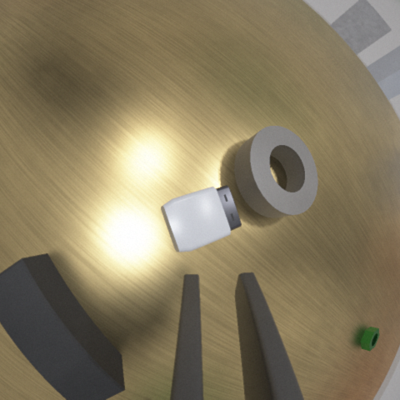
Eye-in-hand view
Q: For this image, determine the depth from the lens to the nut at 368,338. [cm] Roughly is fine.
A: The nut at 368,338 is at a depth of 16 cm.
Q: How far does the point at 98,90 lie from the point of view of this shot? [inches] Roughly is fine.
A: The estimated depth of the point at 98,90 from the camera is 5 in.
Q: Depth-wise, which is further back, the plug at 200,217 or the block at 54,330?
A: Out of the plug at 200,217 and the block at 54,330, the one further from the camera is the plug.
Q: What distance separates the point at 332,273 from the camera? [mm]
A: The point at 332,273 lies at roughly 159 mm from the camera.
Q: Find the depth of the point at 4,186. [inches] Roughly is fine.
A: The range from the camera to the point at 4,186 is 3 in.
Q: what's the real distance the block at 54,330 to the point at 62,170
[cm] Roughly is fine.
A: The vector from the block at 54,330 to the point at 62,170 has a length of 8 cm.
